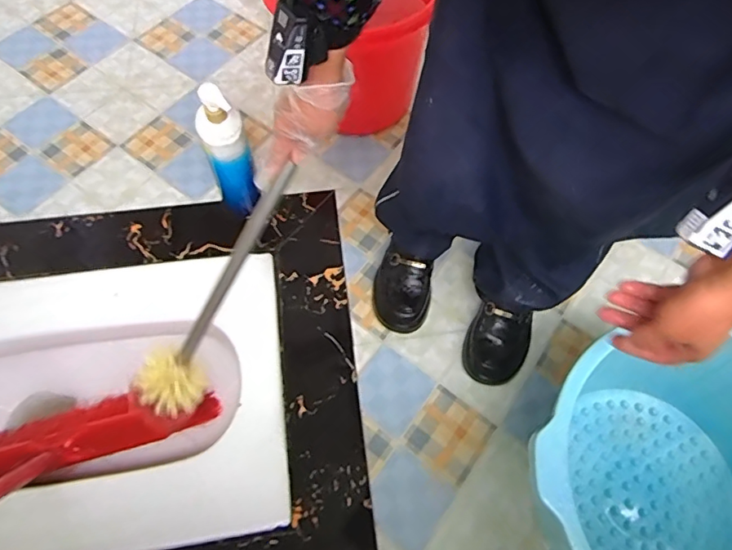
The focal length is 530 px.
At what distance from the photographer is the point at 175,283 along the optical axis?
89.0cm

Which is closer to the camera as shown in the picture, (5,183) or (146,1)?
(5,183)

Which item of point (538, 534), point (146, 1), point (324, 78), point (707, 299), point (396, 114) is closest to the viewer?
point (707, 299)

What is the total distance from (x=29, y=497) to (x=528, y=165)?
76.8 centimetres

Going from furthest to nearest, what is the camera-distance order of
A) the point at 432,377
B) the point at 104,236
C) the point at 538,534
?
the point at 104,236
the point at 432,377
the point at 538,534

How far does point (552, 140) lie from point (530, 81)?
2.56 inches

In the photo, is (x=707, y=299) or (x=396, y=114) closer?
(x=707, y=299)

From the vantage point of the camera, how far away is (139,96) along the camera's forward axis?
1.06 metres

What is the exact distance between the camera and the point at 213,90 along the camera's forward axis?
0.72 meters

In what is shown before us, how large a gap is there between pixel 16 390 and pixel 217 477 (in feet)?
1.37

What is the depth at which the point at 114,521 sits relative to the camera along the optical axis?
0.75 m

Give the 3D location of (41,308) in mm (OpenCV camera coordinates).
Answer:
(-516, 47, 874)

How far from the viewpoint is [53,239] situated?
0.92m

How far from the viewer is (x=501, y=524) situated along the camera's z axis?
744 millimetres

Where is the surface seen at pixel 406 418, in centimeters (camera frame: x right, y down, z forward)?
(6.3, 20.6, 80.7)

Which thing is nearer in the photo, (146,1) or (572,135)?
(572,135)

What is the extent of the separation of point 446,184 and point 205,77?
77.9cm

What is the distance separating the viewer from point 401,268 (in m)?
0.84

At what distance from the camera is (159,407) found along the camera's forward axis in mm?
683

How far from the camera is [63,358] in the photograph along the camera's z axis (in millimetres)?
968

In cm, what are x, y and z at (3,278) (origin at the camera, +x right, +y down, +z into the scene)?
(-59.1, -0.1, 89.3)

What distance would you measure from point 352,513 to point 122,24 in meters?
1.08

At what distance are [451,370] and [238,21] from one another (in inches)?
34.77
